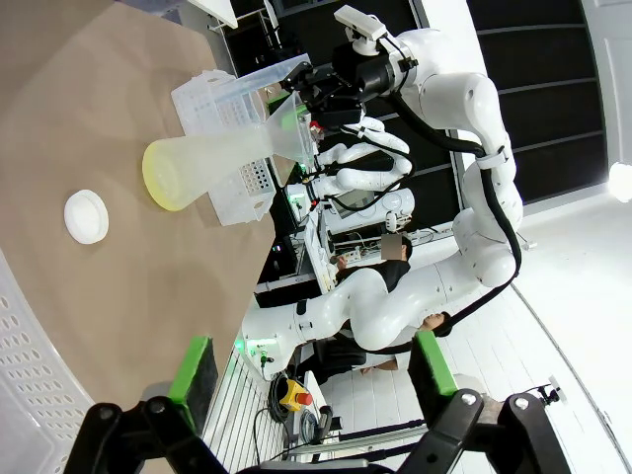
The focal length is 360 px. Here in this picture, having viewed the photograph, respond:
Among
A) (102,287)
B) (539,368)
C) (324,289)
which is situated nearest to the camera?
(102,287)

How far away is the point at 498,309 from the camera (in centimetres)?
313.7

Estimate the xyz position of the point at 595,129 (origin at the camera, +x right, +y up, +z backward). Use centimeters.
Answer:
(392.5, 158.5, -370.5)

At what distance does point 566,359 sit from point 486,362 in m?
0.69

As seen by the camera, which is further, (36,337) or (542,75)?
(542,75)

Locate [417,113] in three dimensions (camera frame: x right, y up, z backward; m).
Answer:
(0.159, 0.203, -0.516)

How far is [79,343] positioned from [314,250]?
1.83 metres

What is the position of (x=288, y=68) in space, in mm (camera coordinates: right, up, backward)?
(-44, 301, -567)

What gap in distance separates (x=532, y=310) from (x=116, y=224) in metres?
3.42

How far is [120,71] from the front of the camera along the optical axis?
0.41m

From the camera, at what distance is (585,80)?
3.41 m

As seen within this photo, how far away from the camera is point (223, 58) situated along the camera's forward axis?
366.9 cm

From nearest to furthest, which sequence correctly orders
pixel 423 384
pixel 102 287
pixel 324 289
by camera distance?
pixel 423 384 < pixel 102 287 < pixel 324 289

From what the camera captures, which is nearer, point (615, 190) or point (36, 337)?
point (36, 337)

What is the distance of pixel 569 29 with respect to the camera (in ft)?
10.30

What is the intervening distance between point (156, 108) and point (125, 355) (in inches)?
14.81

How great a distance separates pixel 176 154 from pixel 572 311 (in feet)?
11.16

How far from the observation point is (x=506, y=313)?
9.977 feet

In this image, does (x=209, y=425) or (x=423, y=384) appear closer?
(x=423, y=384)

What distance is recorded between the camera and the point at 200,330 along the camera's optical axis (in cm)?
47.7

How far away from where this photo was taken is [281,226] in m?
1.95

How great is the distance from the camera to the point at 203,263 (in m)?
0.54

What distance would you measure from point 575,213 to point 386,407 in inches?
140.10
